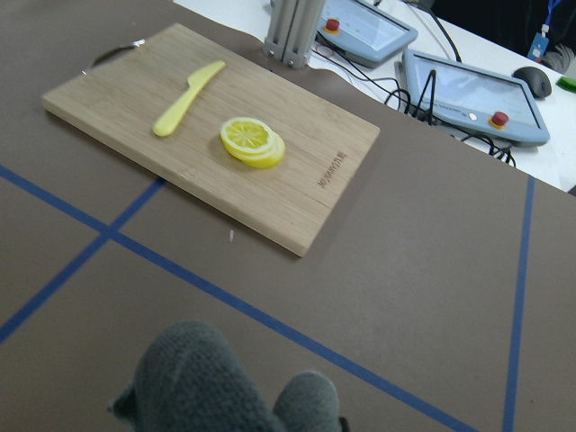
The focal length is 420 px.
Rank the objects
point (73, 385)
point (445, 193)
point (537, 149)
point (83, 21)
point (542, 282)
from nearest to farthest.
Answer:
point (73, 385) → point (542, 282) → point (445, 193) → point (83, 21) → point (537, 149)

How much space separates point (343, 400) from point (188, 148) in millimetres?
289

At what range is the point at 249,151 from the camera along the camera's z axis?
438mm

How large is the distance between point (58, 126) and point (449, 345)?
0.46 metres

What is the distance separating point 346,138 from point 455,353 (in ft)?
0.91

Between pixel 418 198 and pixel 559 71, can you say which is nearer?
pixel 418 198

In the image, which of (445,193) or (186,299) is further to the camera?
(445,193)

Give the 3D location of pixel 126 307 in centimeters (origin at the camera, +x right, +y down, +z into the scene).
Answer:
(-13.3, 7.6, 34.1)

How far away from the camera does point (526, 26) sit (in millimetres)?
1347

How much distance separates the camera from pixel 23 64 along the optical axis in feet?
1.60

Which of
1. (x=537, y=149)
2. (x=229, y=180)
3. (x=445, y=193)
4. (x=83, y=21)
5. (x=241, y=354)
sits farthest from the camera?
(x=537, y=149)

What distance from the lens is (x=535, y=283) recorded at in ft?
1.53

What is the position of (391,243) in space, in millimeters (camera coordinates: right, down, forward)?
(112, 31, 453)

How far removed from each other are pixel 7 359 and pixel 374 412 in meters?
0.28

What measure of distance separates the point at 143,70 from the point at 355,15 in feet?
2.06

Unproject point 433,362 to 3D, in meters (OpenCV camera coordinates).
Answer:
(0.131, 0.134, 0.377)

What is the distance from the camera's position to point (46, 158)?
1.353 feet

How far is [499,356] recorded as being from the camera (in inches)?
15.65

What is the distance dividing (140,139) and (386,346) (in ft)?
1.05

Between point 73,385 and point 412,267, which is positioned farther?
point 412,267

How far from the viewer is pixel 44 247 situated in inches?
14.00

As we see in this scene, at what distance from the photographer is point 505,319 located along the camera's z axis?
42.6 cm

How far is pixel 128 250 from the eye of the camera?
0.37m
